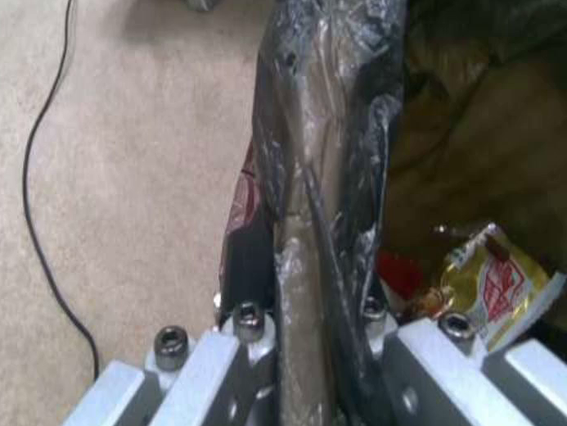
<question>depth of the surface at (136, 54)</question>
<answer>About 738 millimeters.</answer>
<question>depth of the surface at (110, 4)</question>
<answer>About 809 millimeters.</answer>
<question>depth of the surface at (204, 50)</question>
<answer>About 735 millimeters.</answer>
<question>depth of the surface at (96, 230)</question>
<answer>About 579 millimeters.</answer>
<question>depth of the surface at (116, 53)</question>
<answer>About 743 millimeters.</answer>
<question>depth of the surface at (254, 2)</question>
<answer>About 787 millimeters.</answer>
